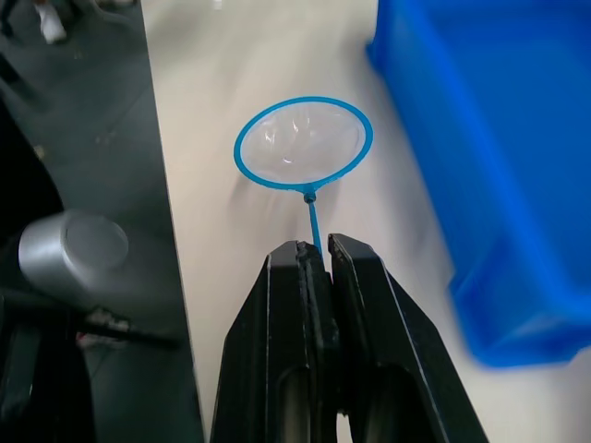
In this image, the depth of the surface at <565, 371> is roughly sixteen centimetres.
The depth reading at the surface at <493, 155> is fourteen centimetres.
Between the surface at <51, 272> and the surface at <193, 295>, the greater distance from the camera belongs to the surface at <51, 272>.
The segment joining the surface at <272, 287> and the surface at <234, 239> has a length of fifteen centimetres.
